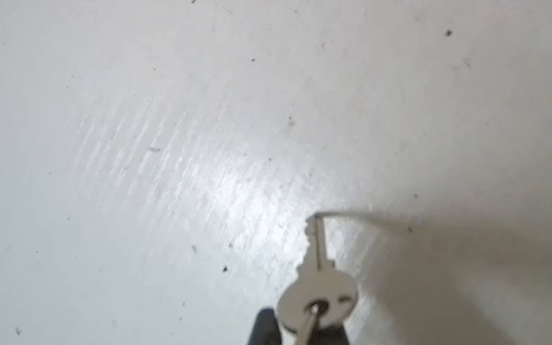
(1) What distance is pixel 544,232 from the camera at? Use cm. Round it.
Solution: Estimated at 10cm.
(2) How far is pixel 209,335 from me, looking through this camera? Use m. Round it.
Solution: Roughly 0.15m.
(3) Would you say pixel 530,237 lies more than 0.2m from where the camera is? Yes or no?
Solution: no
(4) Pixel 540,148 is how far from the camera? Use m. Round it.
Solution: Pixel 540,148 sits about 0.10m away.
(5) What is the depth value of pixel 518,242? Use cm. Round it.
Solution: Its depth is about 10cm.
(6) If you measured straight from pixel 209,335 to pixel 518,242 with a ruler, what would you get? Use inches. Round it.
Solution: Just about 4in.
